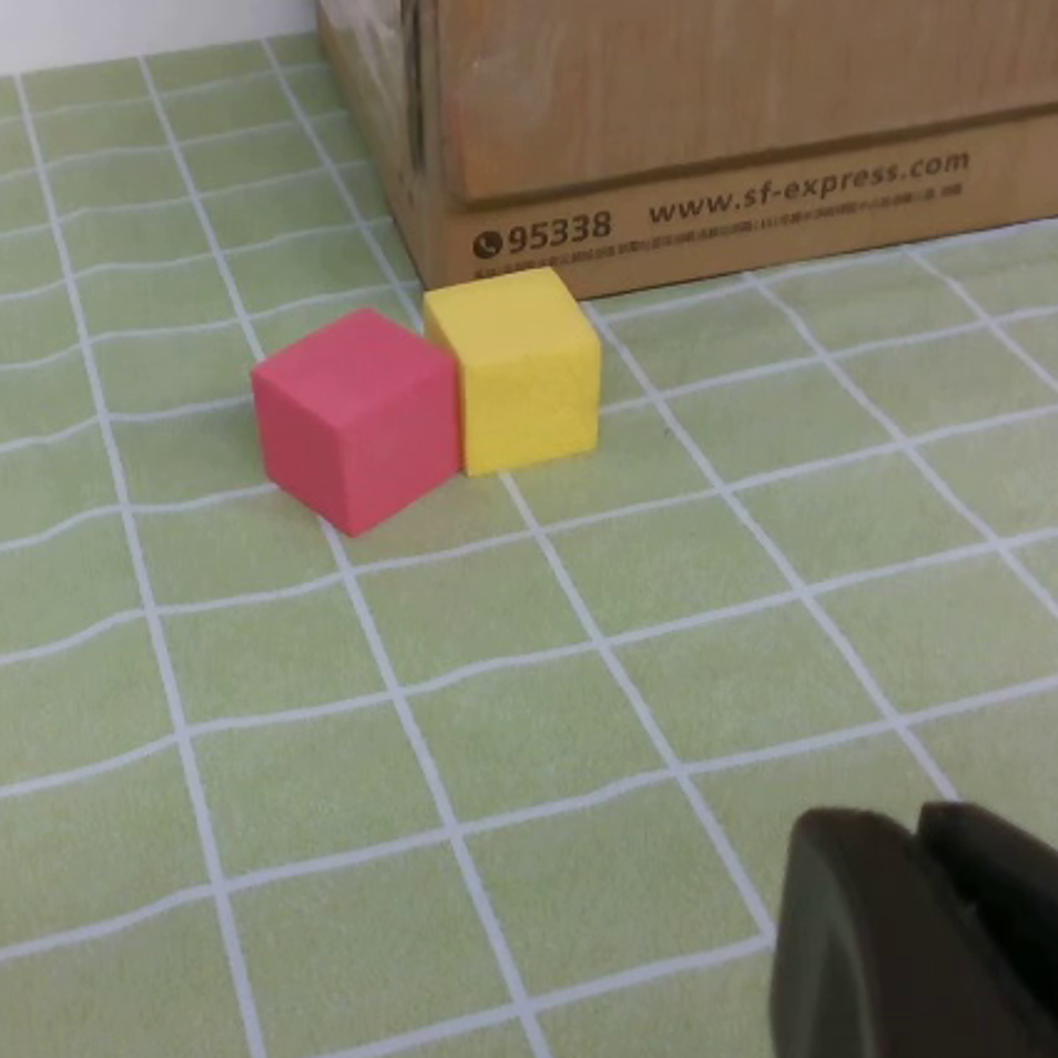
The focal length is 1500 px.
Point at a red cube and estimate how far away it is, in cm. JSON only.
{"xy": [357, 404], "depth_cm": 36.0}
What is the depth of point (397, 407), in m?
0.364
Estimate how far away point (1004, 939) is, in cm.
9.2
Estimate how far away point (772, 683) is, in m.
0.331
